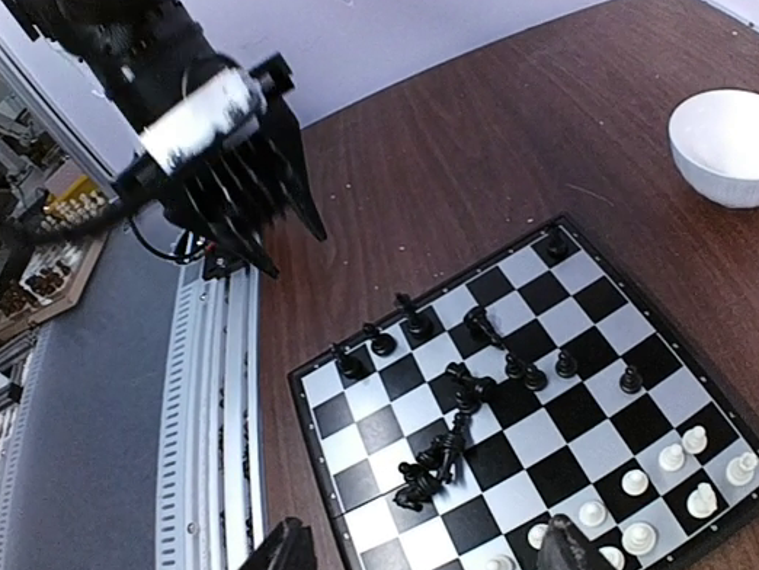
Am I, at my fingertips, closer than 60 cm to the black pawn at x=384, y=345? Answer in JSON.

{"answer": true}

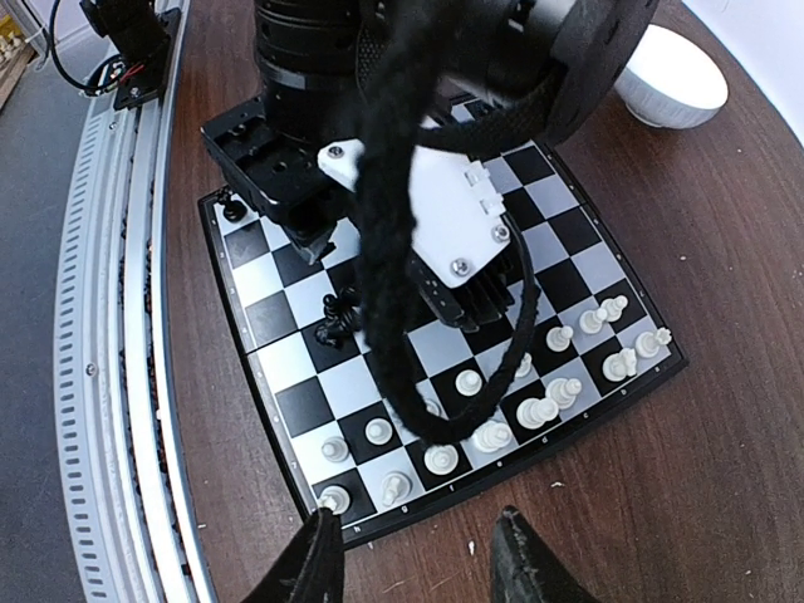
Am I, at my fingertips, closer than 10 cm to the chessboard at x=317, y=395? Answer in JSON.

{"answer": false}

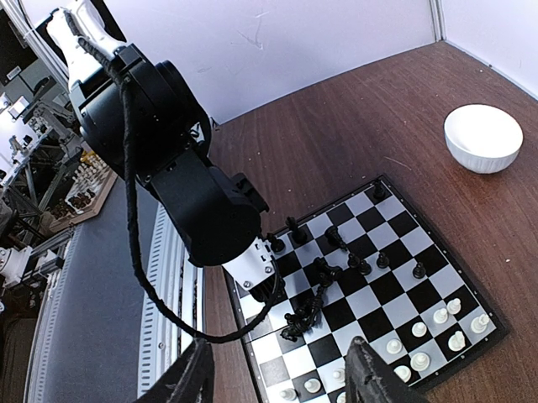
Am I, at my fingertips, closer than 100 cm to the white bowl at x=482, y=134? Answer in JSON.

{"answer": true}

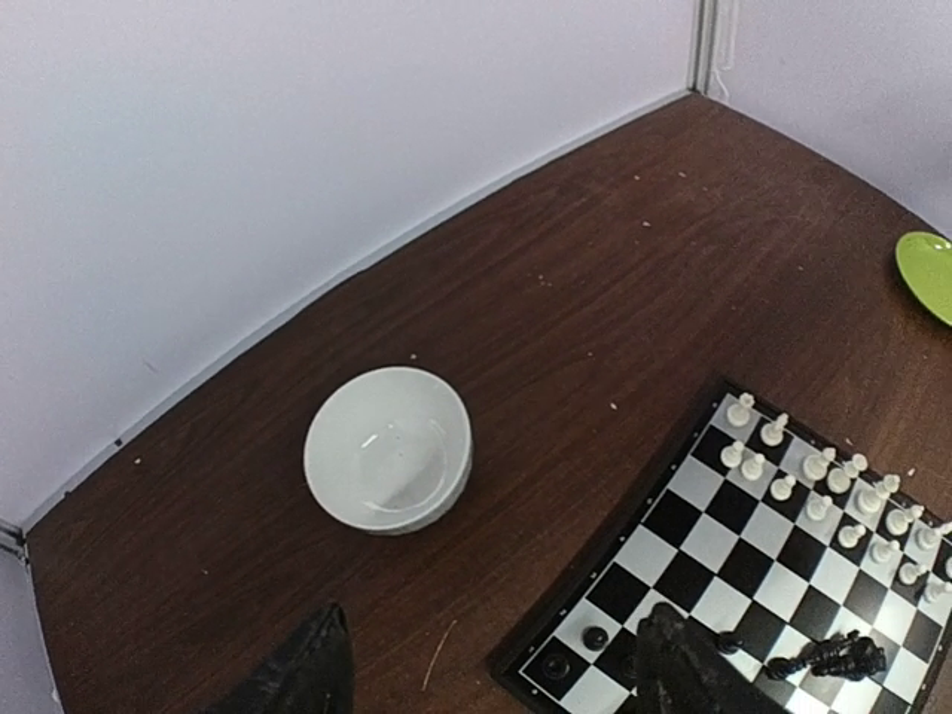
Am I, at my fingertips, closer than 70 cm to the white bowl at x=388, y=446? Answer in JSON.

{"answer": true}

